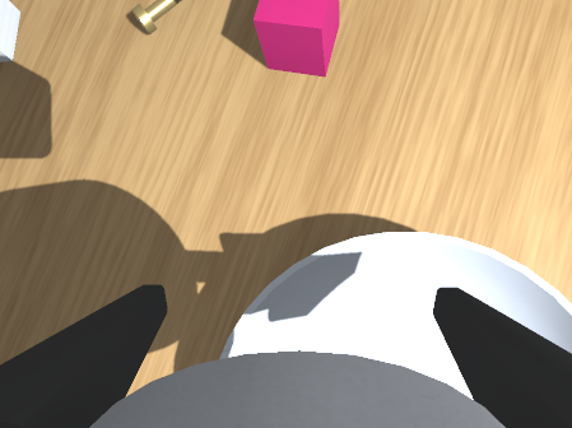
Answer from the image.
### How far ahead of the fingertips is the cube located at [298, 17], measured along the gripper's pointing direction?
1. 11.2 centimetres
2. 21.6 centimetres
1

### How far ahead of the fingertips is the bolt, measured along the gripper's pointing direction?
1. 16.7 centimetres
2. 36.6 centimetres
1

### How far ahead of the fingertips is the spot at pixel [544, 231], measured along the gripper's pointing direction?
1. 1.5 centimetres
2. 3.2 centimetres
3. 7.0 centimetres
3

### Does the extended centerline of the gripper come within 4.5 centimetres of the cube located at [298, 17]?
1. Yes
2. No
2

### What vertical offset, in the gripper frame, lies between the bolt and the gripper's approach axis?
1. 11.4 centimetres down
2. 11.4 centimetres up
2

